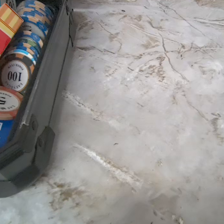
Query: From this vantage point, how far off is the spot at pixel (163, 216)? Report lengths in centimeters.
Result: About 15.2cm from the camera.
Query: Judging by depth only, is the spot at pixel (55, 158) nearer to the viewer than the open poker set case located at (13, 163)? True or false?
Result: false
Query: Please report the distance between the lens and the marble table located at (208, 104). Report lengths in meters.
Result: Roughly 0.212m from the viewpoint.
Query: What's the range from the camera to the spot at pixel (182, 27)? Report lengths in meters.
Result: Looks like 0.304m.
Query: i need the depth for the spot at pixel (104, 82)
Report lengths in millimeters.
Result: Around 246mm.
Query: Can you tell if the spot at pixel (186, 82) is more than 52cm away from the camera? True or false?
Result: false
